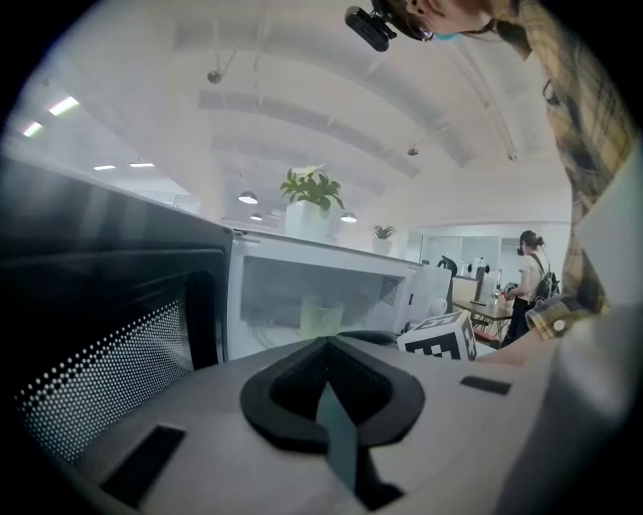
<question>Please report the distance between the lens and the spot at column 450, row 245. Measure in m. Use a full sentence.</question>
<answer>Along the camera's viewing axis, the spot at column 450, row 245 is 3.80m out.</answer>
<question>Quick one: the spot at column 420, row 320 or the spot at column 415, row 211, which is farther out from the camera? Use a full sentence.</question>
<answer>Of the two, the spot at column 415, row 211 and the spot at column 420, row 320, the farther is the spot at column 415, row 211.</answer>
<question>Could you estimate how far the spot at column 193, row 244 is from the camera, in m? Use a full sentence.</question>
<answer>From the viewpoint of this photo, the spot at column 193, row 244 is 0.08m away.</answer>
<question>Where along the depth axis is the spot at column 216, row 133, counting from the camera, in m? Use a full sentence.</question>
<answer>The spot at column 216, row 133 is at a depth of 2.53m.</answer>
